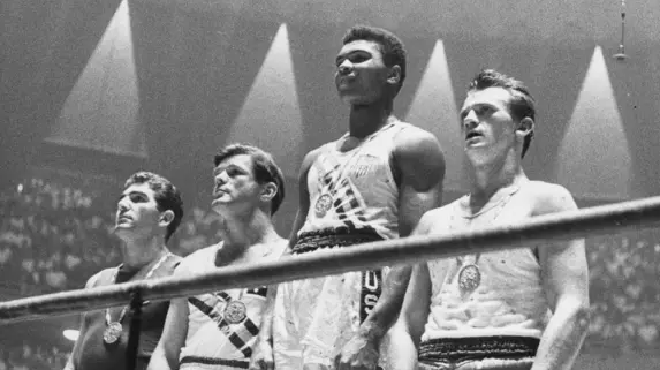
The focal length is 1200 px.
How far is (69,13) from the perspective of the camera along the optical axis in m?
10.6

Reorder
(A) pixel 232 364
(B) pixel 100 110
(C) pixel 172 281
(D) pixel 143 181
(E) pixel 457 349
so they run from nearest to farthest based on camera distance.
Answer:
(C) pixel 172 281 → (E) pixel 457 349 → (A) pixel 232 364 → (D) pixel 143 181 → (B) pixel 100 110

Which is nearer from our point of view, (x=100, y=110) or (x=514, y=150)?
(x=514, y=150)

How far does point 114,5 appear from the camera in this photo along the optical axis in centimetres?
1077

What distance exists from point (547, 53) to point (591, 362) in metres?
2.90

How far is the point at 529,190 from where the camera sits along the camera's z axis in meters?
3.22

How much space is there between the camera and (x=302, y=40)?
11155 millimetres

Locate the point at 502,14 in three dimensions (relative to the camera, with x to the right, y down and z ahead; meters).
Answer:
(1.62, -1.59, 11.20)

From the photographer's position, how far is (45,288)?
1031cm

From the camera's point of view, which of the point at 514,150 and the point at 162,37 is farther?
the point at 162,37

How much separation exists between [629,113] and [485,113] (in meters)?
8.21

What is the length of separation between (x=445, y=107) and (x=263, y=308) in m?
7.22

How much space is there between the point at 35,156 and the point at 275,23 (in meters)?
2.51

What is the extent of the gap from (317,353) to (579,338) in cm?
82

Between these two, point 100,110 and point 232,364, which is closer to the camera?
point 232,364

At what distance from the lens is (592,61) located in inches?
445

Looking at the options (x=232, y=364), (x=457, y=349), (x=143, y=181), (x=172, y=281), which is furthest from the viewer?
(x=143, y=181)

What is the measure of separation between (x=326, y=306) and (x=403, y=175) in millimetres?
481

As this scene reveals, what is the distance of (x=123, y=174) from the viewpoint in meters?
10.7

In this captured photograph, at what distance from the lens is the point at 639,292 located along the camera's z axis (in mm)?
11255

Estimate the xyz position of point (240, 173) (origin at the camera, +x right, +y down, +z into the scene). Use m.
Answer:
(-0.34, -0.04, 4.54)

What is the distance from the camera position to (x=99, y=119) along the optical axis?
423 inches

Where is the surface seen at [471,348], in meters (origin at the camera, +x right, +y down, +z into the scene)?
(0.35, 0.40, 2.96)
